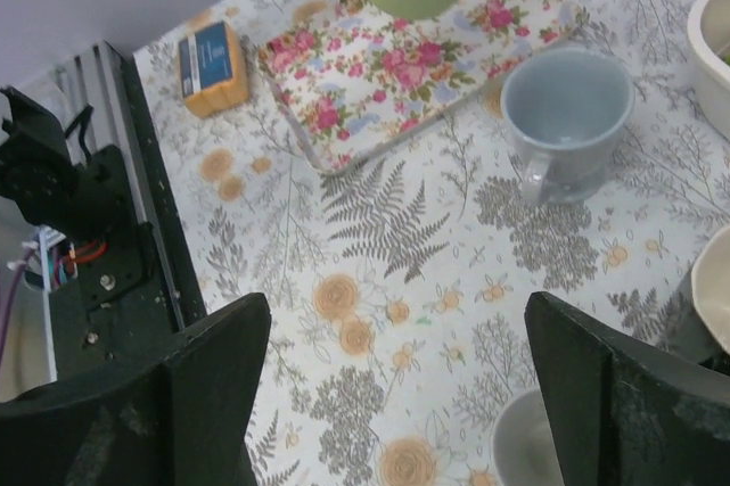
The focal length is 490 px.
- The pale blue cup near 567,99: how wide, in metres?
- 0.078 m
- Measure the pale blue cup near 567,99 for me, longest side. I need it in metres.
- 0.120 m
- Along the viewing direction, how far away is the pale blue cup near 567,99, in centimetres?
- 36.7 cm
